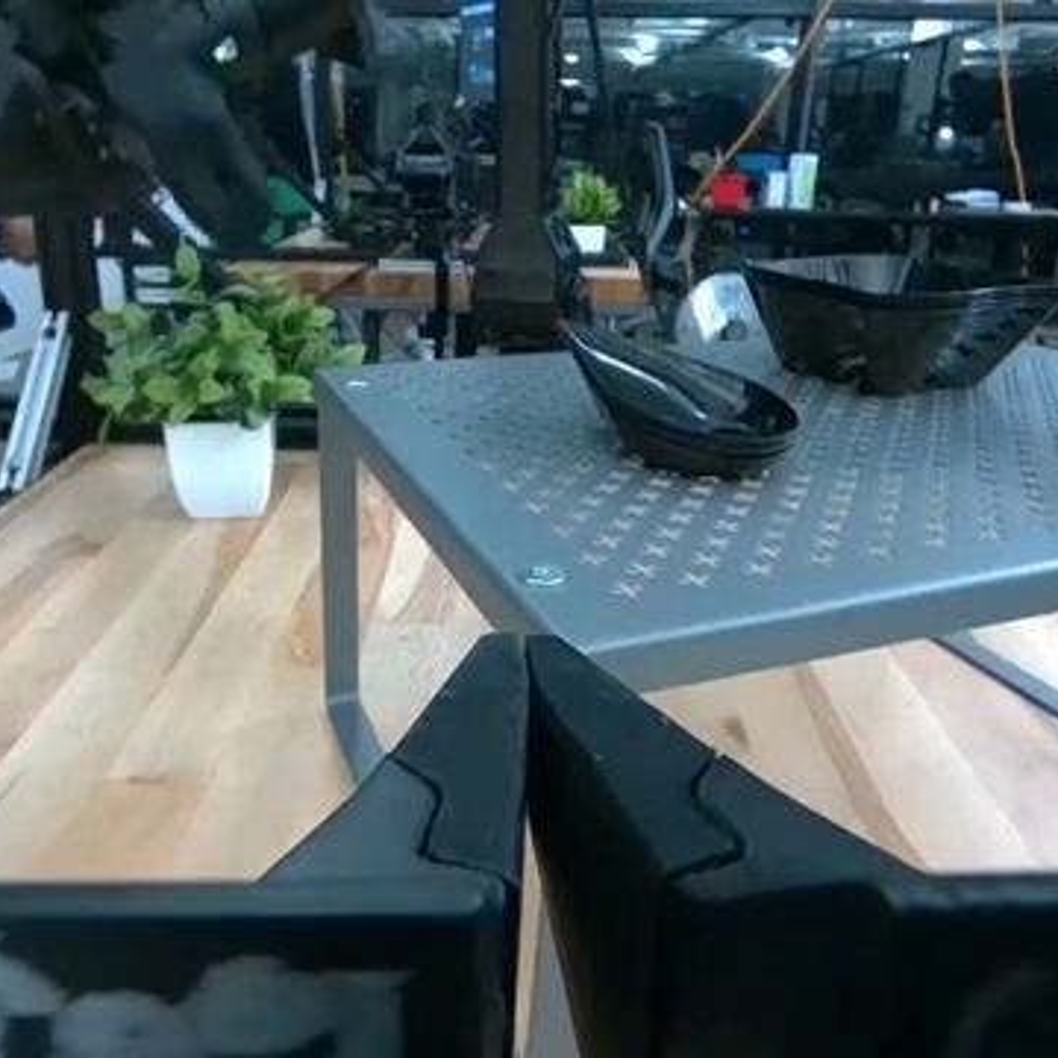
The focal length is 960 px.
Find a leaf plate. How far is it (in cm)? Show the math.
Location: (683, 398)
Edges: (579, 372), (777, 456)
Span in pixels = √((777 - 579)² + (456 - 372)²) = 215 px
Real span ≈ 6.1 cm
Distance = focal length × real span / span in pixels = 960 × 6.1 / 215 = 27.2 cm
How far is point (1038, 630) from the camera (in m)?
0.509
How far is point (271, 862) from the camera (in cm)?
33.7
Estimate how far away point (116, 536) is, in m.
0.599
